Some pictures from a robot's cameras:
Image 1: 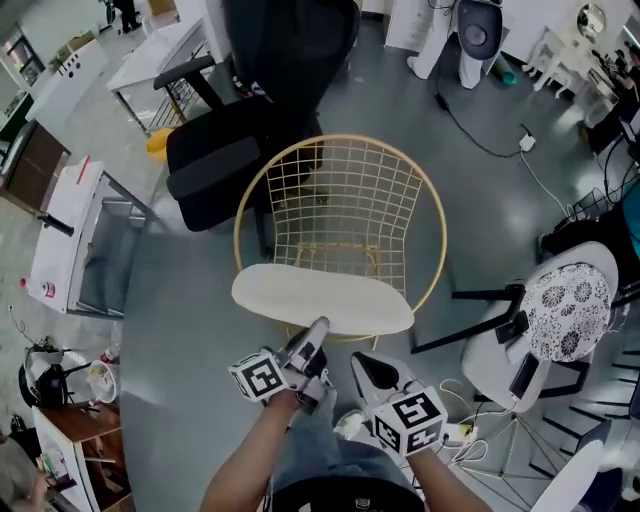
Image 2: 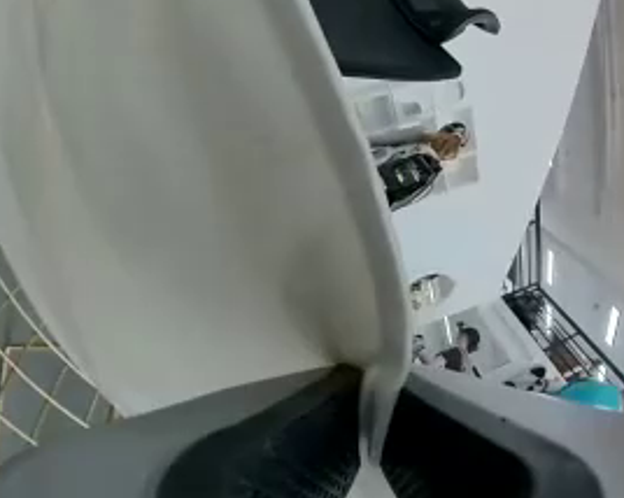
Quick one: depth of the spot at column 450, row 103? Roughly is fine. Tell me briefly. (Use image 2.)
Around 2.4 m.
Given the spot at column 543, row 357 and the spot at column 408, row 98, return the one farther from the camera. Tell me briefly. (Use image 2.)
The spot at column 543, row 357 is the more distant one.
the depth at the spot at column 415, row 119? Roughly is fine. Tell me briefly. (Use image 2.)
Maybe 2.5 m.
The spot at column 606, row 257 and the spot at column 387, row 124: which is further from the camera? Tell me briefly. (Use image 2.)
The spot at column 606, row 257 is deeper.
